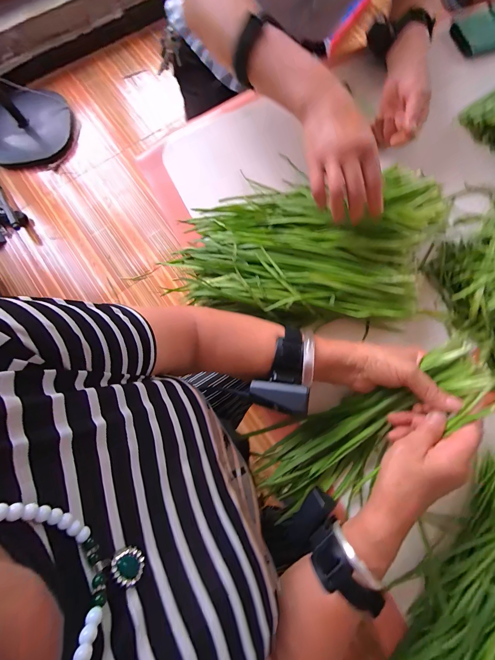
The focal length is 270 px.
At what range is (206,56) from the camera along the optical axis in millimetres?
577

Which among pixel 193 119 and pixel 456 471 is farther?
pixel 193 119

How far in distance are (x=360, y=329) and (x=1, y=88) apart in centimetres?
175.9

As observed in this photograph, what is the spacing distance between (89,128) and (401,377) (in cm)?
160.5

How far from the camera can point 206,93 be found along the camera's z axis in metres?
0.597

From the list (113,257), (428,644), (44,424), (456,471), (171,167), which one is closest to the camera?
(44,424)

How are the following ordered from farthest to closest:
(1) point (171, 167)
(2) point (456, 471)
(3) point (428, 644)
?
(1) point (171, 167)
(3) point (428, 644)
(2) point (456, 471)

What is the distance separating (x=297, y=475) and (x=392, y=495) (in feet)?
0.382

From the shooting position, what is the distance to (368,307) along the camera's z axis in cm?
35.1

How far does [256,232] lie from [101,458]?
0.322 meters

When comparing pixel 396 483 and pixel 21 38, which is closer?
pixel 396 483

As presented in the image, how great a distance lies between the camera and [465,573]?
30.8 centimetres

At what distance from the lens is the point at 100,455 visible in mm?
192

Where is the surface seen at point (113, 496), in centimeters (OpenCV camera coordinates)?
(-9.4, 11.7, 19.3)

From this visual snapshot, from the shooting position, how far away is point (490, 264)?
35.7cm

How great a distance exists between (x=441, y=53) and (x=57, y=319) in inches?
29.96

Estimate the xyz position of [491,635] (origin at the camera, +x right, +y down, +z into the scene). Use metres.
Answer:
(0.258, 0.324, 0.291)

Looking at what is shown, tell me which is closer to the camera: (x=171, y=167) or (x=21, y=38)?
(x=171, y=167)

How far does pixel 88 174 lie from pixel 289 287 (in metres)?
1.303

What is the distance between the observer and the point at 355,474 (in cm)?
34.9

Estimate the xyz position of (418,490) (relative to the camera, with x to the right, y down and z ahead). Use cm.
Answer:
(15.7, 14.7, 25.1)

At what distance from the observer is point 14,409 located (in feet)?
0.525

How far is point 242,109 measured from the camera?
44.5cm
